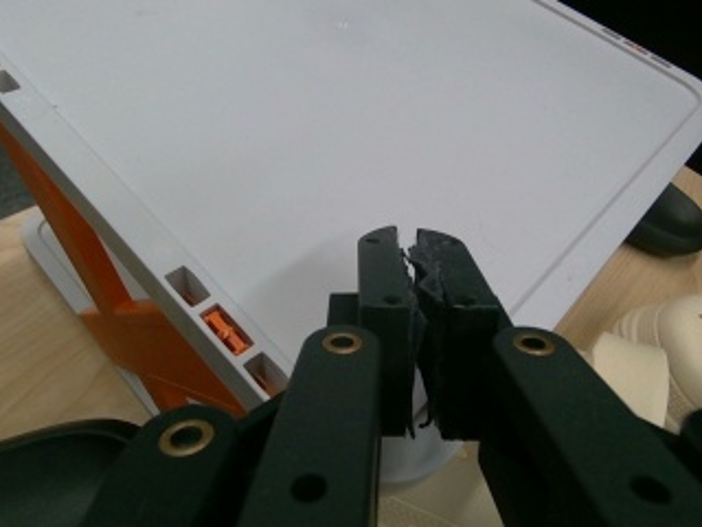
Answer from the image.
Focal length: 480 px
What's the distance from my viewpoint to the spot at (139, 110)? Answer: 13.7 centimeters
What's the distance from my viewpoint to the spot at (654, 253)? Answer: 39.7 centimeters
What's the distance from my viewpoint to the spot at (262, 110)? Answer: 14.8 centimeters
